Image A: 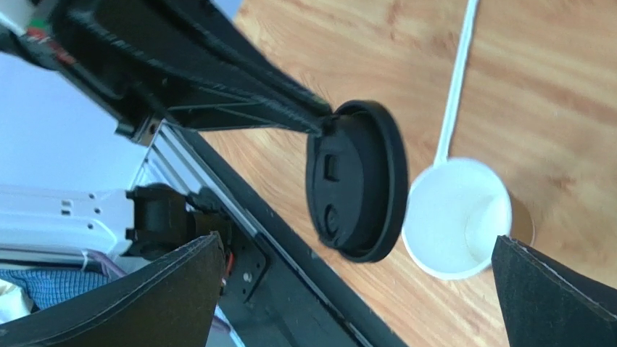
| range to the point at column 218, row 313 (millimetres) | 645 |
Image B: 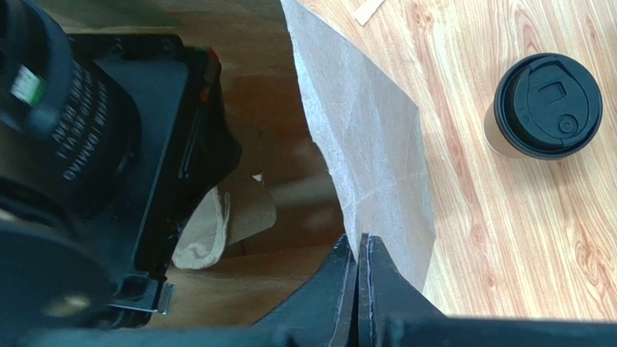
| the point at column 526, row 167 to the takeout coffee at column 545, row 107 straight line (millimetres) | 112 |
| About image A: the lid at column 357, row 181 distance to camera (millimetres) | 237 |
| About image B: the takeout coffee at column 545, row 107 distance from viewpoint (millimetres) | 359 |
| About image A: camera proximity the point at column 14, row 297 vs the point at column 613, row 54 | point at column 613, row 54 |
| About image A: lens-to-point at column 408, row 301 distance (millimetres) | 445 |
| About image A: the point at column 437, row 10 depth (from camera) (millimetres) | 497 |
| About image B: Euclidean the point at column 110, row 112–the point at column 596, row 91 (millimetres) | 366 |
